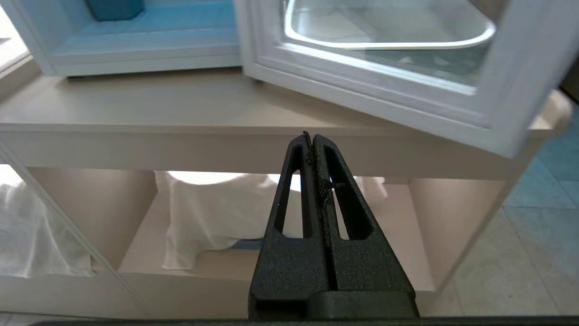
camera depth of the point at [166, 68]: 52.3 cm
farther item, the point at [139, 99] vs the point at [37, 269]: the point at [37, 269]
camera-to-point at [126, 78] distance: 53.3 cm
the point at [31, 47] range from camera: 48.4 cm
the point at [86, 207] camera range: 70.5 cm
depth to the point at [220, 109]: 45.7 cm
